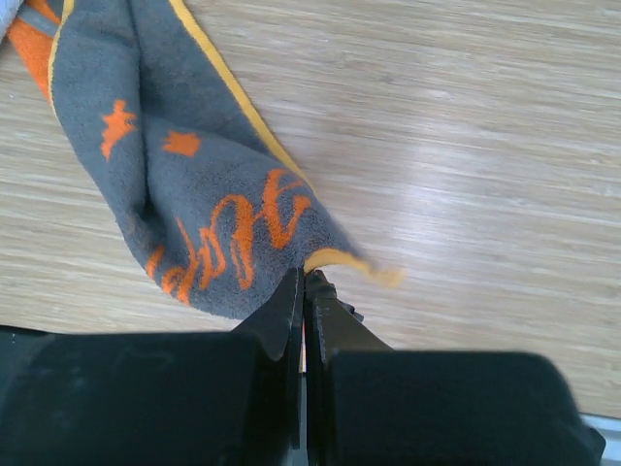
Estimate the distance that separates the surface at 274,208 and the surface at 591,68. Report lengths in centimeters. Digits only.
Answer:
24.8
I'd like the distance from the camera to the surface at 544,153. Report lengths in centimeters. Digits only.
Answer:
27.9
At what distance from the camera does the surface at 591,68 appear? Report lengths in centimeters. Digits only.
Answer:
26.5
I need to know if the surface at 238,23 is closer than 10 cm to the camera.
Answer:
no
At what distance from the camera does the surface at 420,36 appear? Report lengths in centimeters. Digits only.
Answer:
26.4
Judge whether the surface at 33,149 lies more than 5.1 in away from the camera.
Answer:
yes
